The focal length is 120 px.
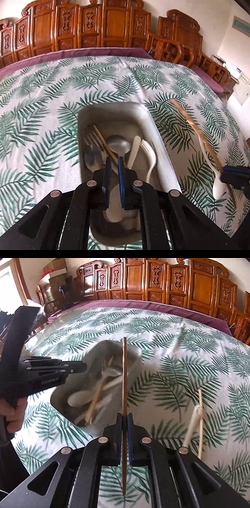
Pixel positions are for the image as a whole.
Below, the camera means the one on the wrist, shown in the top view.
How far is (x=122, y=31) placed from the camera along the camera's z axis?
0.889m

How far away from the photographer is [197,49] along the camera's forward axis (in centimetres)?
111.4

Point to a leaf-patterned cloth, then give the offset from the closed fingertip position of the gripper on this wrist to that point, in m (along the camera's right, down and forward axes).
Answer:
(28, 125), offset (-0.206, -0.044, 0.075)

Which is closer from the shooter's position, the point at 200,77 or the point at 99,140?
the point at 99,140

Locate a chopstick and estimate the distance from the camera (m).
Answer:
(103, 142), 0.206 m

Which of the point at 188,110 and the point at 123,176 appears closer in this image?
the point at 123,176

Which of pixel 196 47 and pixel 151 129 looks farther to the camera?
pixel 196 47

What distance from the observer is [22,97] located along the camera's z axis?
0.252 meters

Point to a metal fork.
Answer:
(92, 138)

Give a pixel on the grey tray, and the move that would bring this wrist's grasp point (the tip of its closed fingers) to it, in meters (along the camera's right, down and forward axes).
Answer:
(152, 136), offset (0.059, -0.022, 0.071)

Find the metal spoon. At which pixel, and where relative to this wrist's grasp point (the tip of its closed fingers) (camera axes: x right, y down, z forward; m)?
(118, 145), offset (-0.001, -0.004, 0.081)

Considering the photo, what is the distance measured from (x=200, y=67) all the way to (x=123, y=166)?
1740 mm

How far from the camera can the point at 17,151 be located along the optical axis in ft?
0.531

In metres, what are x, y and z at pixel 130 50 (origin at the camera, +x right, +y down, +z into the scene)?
(0.064, -0.685, 0.936)

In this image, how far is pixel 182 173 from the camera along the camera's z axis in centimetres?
20.1

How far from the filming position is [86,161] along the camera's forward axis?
0.591ft

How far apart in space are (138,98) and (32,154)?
0.935ft

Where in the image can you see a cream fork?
[148,151]

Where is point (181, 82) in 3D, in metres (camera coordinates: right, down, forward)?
(0.248, -0.184, 0.451)

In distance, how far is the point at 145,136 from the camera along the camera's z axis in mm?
222

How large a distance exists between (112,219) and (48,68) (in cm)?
53.7

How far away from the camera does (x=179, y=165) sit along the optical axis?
0.213 m

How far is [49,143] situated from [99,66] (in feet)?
1.119
